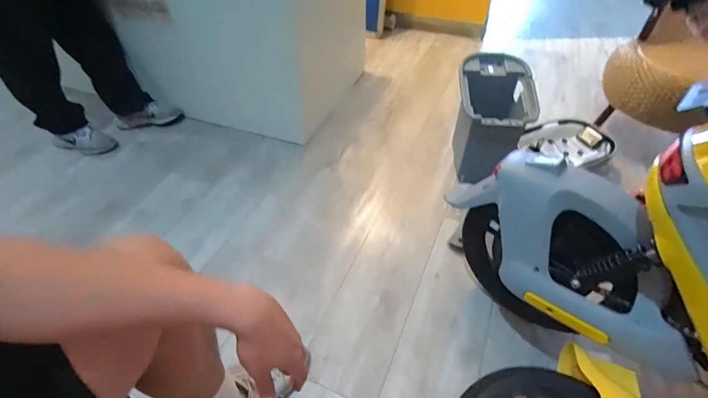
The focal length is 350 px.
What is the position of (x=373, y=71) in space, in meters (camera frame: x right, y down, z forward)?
(0.099, -0.645, 1.791)

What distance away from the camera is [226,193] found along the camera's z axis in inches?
47.16

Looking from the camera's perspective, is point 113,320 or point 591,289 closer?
point 113,320

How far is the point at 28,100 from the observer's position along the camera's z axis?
1.24 meters

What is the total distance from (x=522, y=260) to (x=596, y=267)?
12.8 centimetres

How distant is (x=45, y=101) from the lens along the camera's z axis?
1.25m

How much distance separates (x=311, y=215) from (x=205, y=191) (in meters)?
0.40

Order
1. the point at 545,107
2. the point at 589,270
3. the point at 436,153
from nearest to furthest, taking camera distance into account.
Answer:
1. the point at 589,270
2. the point at 436,153
3. the point at 545,107

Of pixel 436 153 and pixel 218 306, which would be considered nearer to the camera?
pixel 218 306

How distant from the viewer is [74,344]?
0.34m

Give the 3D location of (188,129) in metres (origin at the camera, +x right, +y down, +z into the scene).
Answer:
(-0.652, -0.274, 1.396)

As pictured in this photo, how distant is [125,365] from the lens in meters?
0.37

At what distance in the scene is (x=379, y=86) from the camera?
165.7cm

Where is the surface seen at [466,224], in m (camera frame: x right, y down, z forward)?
(0.286, 0.064, 0.895)

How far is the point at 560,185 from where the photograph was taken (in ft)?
2.20

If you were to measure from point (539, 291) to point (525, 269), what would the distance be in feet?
0.16

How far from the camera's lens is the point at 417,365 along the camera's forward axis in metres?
0.85

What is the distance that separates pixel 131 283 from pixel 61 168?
1.26 meters

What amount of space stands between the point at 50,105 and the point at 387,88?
1.31m

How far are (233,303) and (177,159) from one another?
3.474ft

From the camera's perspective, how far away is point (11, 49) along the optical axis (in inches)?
46.26

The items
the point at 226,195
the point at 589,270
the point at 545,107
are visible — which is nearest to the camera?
the point at 589,270

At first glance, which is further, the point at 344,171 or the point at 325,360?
the point at 344,171
